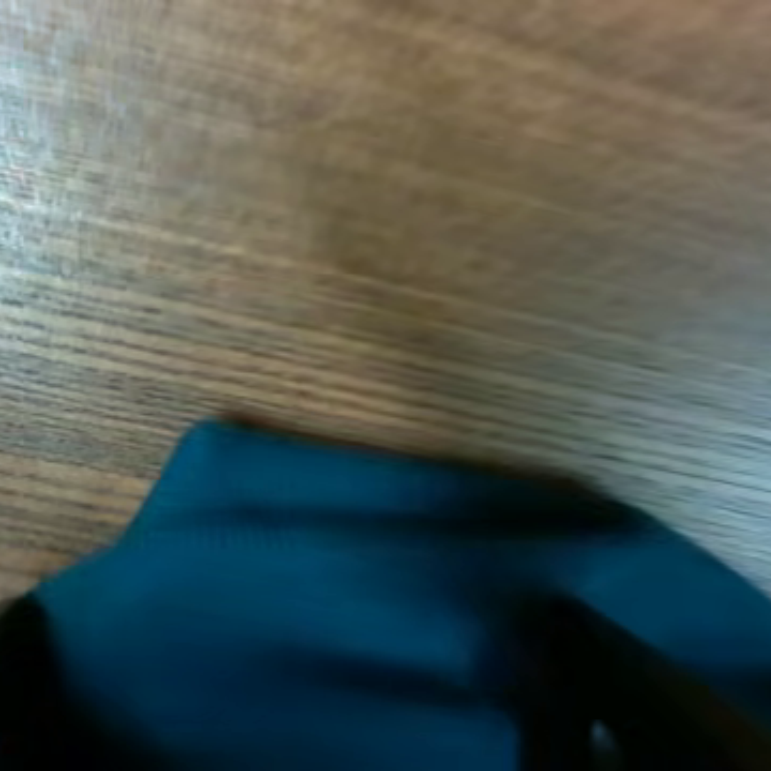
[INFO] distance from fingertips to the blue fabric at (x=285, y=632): 0.5 centimetres
